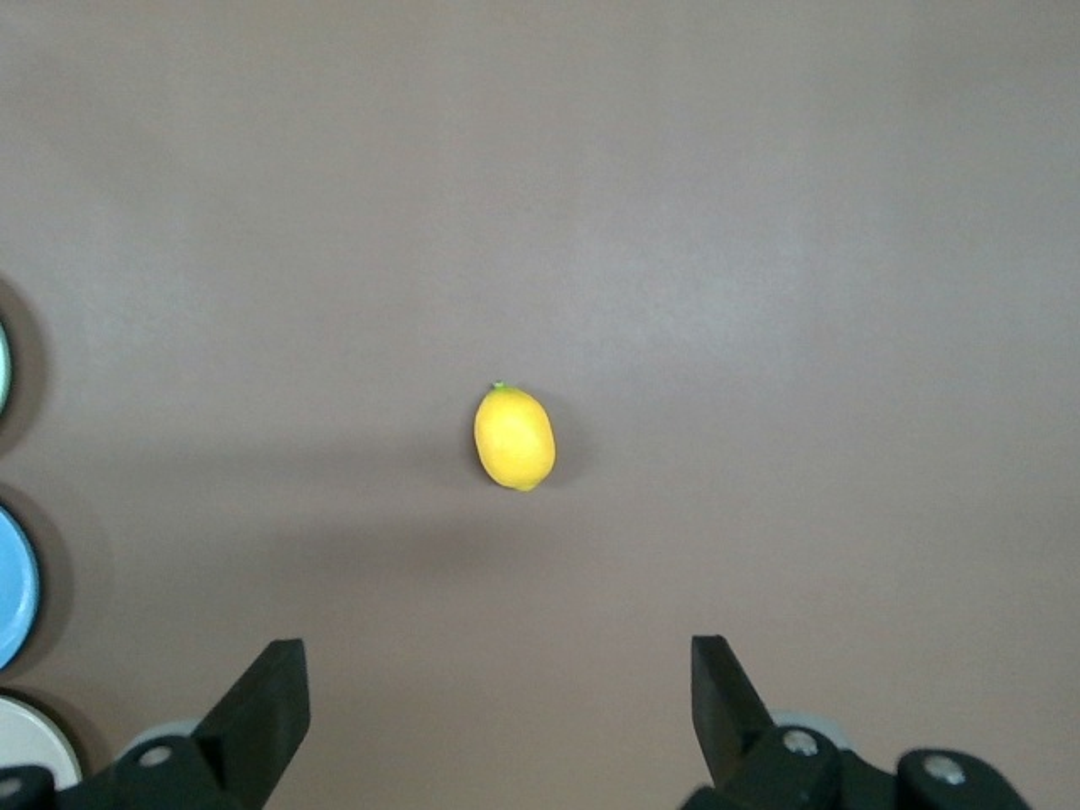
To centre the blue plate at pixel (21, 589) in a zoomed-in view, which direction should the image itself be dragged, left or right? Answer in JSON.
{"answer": "right"}
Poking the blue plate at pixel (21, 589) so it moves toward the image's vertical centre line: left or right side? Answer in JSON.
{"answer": "left"}
